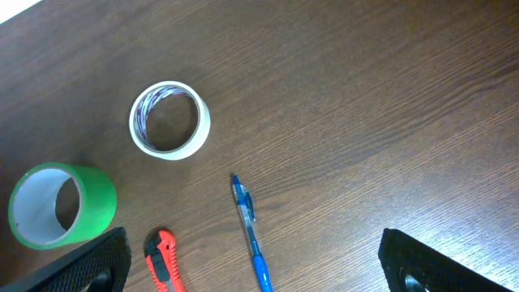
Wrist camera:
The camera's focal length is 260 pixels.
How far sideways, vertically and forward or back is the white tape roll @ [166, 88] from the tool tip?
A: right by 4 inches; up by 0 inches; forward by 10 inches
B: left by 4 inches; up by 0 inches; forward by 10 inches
B: left by 4 inches; up by 0 inches; forward by 10 inches
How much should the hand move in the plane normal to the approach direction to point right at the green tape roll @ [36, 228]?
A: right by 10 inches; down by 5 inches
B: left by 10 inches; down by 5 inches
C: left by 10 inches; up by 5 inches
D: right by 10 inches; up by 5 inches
B: left by 10 inches; down by 5 inches
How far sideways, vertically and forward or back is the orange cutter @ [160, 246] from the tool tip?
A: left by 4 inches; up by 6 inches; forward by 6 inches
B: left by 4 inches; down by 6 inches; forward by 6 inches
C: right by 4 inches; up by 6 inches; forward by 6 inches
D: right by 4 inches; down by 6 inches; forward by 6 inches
B: left by 4 inches; down by 6 inches; forward by 6 inches
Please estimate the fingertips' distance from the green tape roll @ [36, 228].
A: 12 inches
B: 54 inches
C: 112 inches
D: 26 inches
A: 12 inches
